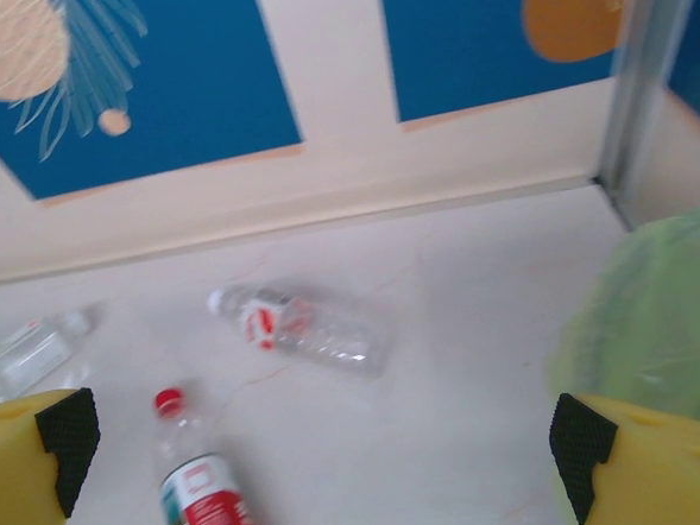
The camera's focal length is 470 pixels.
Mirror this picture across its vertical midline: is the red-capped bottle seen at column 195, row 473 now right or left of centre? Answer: right
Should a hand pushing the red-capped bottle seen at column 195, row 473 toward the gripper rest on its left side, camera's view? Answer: yes
